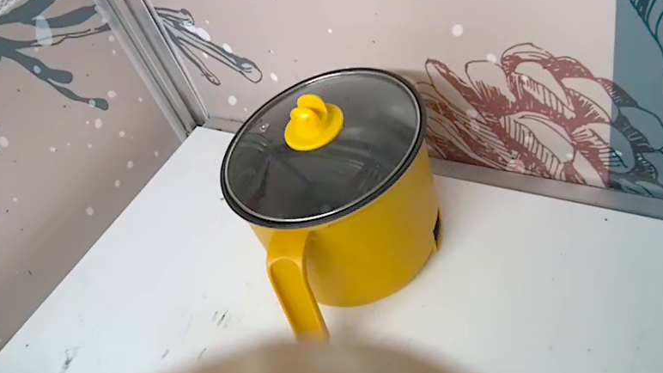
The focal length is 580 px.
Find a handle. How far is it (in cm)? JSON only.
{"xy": [289, 279], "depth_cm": 41.6}
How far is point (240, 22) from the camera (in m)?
0.651
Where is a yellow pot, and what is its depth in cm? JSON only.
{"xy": [329, 182], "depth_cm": 42.8}
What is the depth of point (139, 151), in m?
0.791
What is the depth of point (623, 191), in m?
0.518
